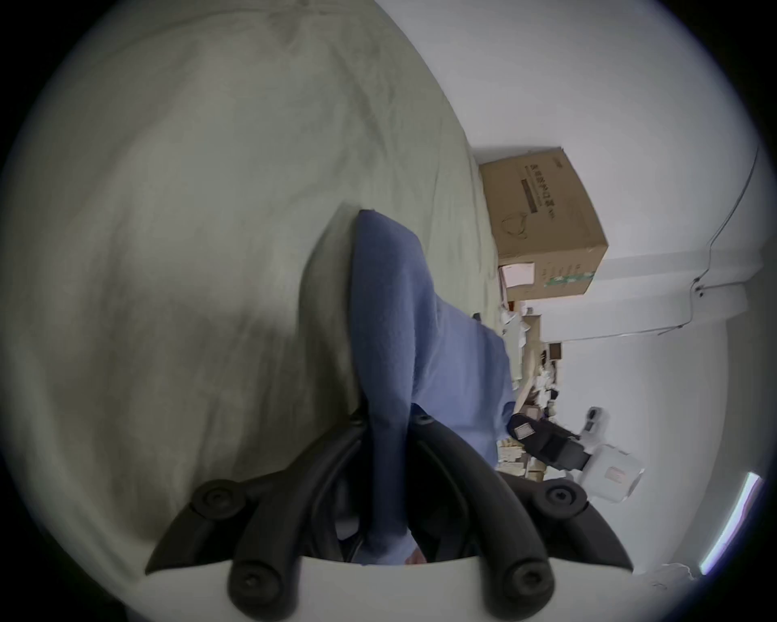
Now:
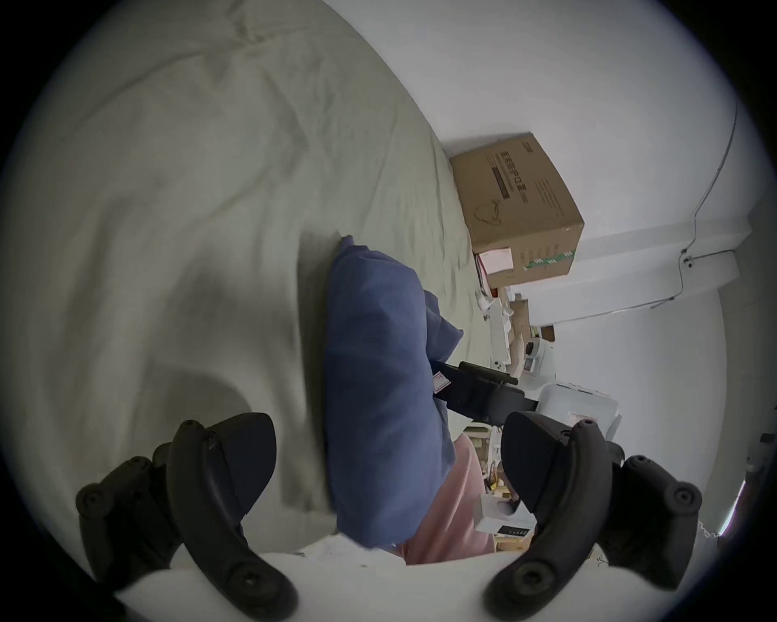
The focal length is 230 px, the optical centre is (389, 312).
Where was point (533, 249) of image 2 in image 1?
[555, 266]
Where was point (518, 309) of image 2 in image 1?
[532, 325]
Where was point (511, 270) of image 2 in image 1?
[531, 285]
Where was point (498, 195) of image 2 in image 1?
[526, 209]
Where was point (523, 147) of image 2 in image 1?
[553, 162]
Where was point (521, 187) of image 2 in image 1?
[549, 203]
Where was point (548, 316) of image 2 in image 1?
[559, 333]
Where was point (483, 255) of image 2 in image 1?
[506, 268]
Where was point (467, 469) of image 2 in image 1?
hidden
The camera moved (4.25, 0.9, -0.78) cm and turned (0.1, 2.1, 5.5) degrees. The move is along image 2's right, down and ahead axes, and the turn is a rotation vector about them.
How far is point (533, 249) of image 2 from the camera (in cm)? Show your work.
Match in image 1: (555, 266)
Lens distortion: too large to triangulate
Depth by eye ≈ 83.5 cm
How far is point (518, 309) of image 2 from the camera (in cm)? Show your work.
Match in image 1: (532, 325)
Lens distortion: too large to triangulate
Depth by eye ≈ 171.9 cm
